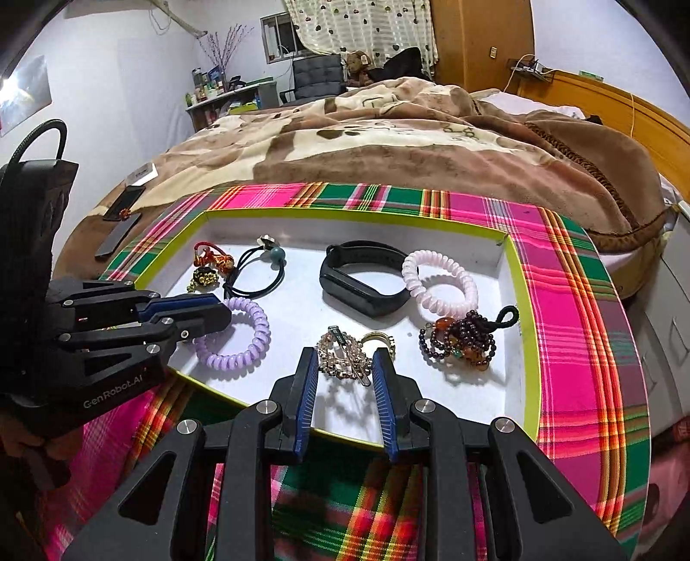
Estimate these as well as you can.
nearer the camera? pixel (310, 122) or pixel (292, 439)
Pixel (292, 439).
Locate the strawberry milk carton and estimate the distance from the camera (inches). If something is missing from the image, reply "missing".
missing
camera to pixel (218, 426) distance pls
Approximately 2.7 in.
